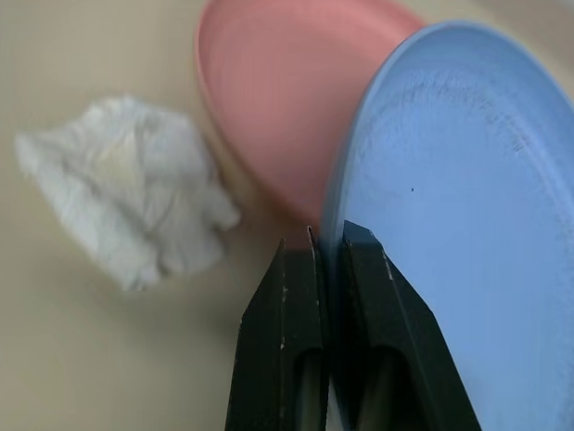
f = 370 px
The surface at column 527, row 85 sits 17.1 cm from the camera.
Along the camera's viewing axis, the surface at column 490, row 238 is 15.8 cm out.
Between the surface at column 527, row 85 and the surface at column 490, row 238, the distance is 7.5 cm.
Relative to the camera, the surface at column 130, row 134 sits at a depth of 15.0 cm.
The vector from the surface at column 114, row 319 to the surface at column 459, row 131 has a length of 15.5 cm.
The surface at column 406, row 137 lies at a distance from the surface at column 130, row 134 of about 11.0 cm.
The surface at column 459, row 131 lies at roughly 15.6 cm from the camera.
